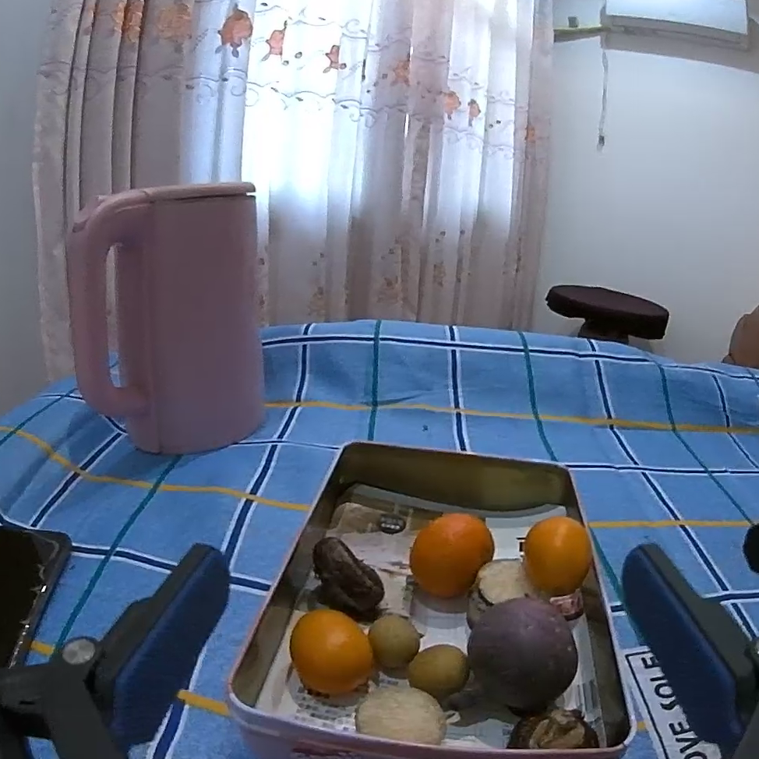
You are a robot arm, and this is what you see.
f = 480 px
In the camera image, which way does the gripper travel when it goes straight from the pink jug seen at x=188, y=335 over to the orange seen at x=452, y=546: right or left?
right

Claim one says the pink jug seen at x=188, y=335 is the smaller object; claim two says the orange seen at x=452, y=546 is the smaller object. Which is right, claim one or claim two?
claim two

Which would use up less space in a suitcase: the pink jug seen at x=188, y=335 or the orange seen at x=452, y=546?
the orange

Approaching the pink jug seen at x=188, y=335 to sweep it over to the purple round fruit seen at x=521, y=648: come at it from the right or left, in camera terms?
left

Suppose a laser rangefinder on the camera measures both. Which reflection returns sooner, the pink jug seen at x=188, y=335 or the purple round fruit seen at x=521, y=648?
the purple round fruit

If the two objects were actually the same size, which would look smaller in the image, the purple round fruit seen at x=521, y=648 or the pink jug seen at x=188, y=335?
the pink jug

